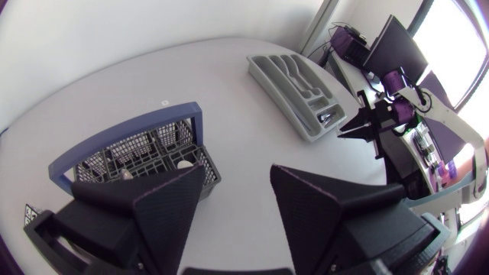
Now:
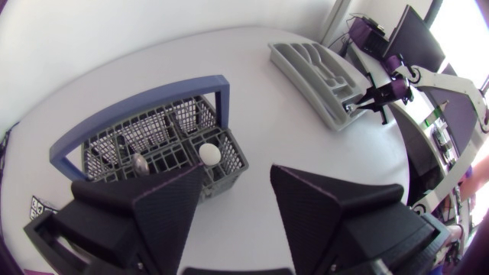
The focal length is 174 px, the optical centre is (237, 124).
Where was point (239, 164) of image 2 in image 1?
[213, 177]
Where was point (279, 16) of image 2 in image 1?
[260, 26]
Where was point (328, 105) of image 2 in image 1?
[303, 116]
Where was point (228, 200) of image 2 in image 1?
[206, 207]
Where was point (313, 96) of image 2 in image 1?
[288, 109]
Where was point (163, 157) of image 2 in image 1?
[147, 171]
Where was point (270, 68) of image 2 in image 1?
[247, 80]
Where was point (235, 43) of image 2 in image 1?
[215, 55]
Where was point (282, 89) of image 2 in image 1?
[258, 102]
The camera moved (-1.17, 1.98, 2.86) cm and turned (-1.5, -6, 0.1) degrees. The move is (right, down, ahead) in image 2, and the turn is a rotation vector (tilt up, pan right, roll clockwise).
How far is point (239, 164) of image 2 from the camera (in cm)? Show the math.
Same point in image 1: (213, 177)
Lens distortion: small
With the camera's turn undone = (213, 177) rotated by (1.5, 6, -0.1) degrees = (232, 172)
Parallax in y = 172 − 164 = 8 px, too small to triangulate
Depth by eye ≈ 22.5 cm
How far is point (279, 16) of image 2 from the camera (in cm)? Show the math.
Same point in image 1: (260, 26)
Lens distortion: too large to triangulate
Depth by eye ≈ 77.6 cm
